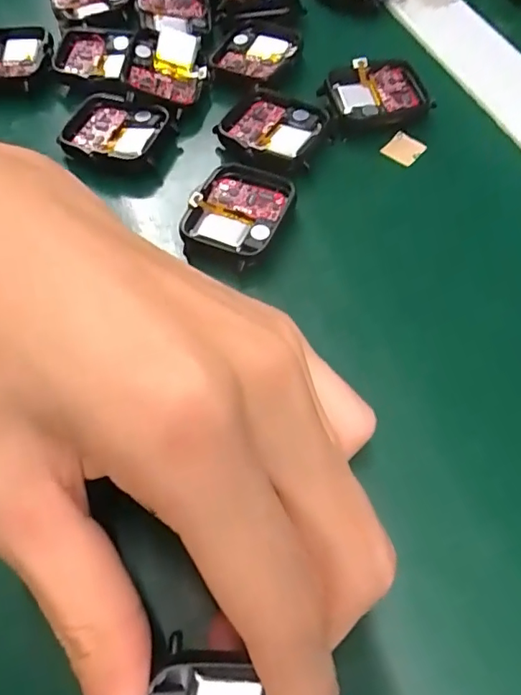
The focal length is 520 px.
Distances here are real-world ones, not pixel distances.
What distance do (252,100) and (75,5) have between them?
12.8 centimetres

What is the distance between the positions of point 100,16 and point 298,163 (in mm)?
150

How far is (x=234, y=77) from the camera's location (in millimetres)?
245

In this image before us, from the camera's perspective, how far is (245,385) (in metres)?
0.104

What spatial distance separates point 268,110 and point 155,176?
5.9 centimetres

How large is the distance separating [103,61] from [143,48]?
0.026 metres

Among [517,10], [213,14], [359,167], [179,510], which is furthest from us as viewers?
[517,10]

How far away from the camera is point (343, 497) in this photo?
116 millimetres

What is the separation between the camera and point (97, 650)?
11.2cm

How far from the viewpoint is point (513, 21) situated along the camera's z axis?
303mm

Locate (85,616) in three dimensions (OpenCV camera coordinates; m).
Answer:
(-0.038, 0.058, 0.113)

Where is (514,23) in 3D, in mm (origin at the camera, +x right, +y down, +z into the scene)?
(147, -187, 302)

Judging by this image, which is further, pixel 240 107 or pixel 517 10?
pixel 517 10

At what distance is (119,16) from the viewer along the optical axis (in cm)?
27.3

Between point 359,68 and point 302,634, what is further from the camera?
point 359,68

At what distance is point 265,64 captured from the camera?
25.1cm

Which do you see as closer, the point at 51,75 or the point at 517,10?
the point at 51,75

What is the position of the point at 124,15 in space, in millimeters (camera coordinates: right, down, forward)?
(-71, -172, 271)

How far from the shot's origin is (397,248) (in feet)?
0.788

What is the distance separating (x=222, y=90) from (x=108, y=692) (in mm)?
237

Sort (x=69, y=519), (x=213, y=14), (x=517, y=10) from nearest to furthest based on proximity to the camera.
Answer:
(x=69, y=519), (x=213, y=14), (x=517, y=10)

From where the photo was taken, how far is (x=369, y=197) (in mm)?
226
